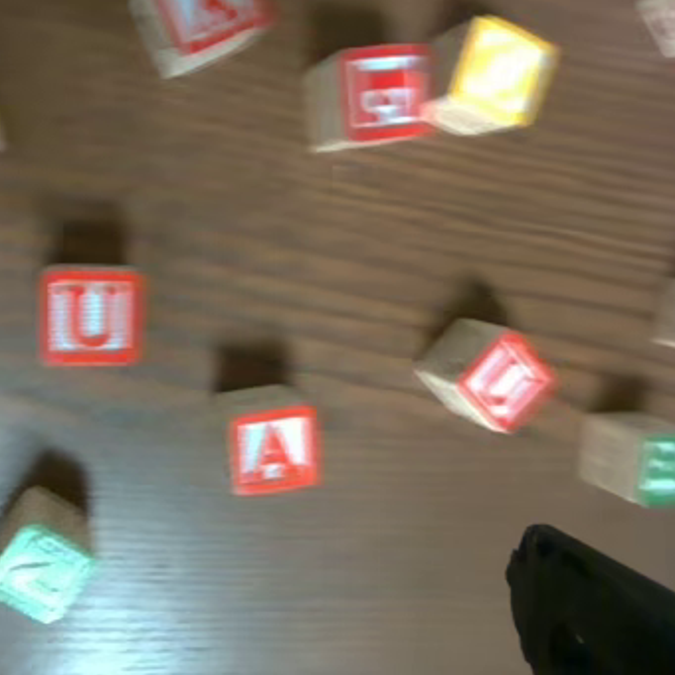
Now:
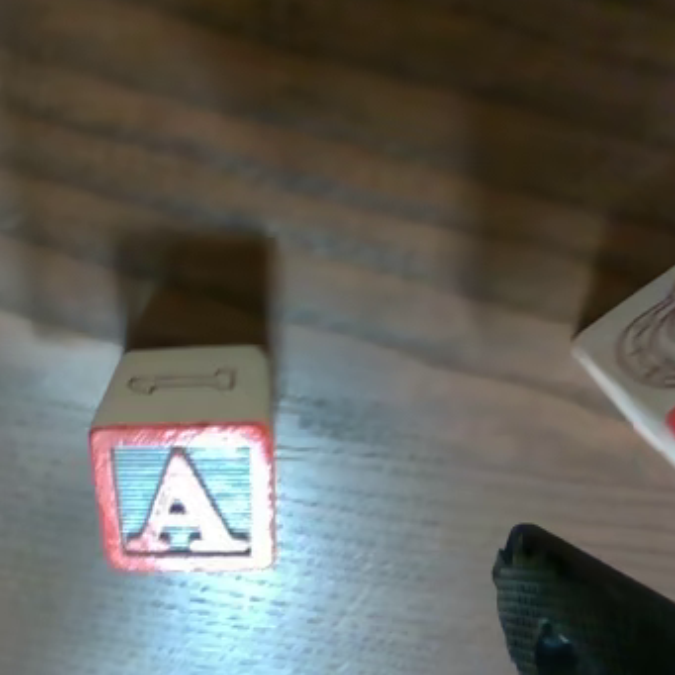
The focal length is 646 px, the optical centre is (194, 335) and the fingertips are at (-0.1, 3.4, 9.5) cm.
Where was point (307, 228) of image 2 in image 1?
[301, 324]
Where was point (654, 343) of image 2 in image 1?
[446, 359]
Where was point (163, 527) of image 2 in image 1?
[262, 467]
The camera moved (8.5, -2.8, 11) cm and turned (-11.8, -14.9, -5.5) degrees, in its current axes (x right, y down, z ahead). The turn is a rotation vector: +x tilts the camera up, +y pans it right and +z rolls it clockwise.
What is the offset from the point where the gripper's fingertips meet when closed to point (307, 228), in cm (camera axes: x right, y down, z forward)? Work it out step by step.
Same point in image 1: (301, 324)
Lens distortion: small
Without the rotation = (301, 324) rotated by (11.8, 14.9, 5.5) degrees = (499, 202)
Parallax in x = 499 - 307 = 192 px
Pixels from centre = 499 - 194 = 305 px
Depth = (focal length · move right - pixels from centre · move ahead) / parallax = (646 · 8.5 - 305 · 11) / 192 = (5491 - 3355) / 192 = 2136 / 192 = 11.1 cm
Right of the camera = (x - centre x) · depth / focal length = (307 - 194) · 11.1 / 646 = 1.9 cm
Down from the camera = (y - centre y) · depth / focal length = (228 - 335) · 11.1 / 646 = -1.8 cm
Offset = (right, down, depth) - fingertips = (1.9, -1.8, 11.1) - (-0.1, 3.4, 9.5) = (2.0, -5.2, 1.6) cm
Between the fingers? no
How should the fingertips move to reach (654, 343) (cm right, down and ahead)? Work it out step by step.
Same point in image 1: (446, 359)
Lens distortion: small
Without the rotation = (446, 359) rotated by (11.8, 14.9, 5.5) degrees = (674, 255)
Parallax in y = 255 - 343 = -88 px
Pixels from centre = 255 - 335 = -80 px
Depth = (focal length · move down - pixels from centre · move ahead) / parallax = (646 · (-2.8) - (-80) · 11) / (-88) = (-1808.8 - (-880)) / (-88) = -928.8 / (-88) = 10.6 cm
Right of the camera = (x - centre x) · depth / focal length = (654 - 194) · 10.6 / 646 = 7.5 cm
Down from the camera = (y - centre y) · depth / focal length = (343 - 335) · 10.6 / 646 = 0.1 cm
Offset = (right, down, depth) - fingertips = (7.5, 0.1, 10.6) - (-0.1, 3.4, 9.5) = (7.6, -3.3, 1.1) cm
Between the fingers? no
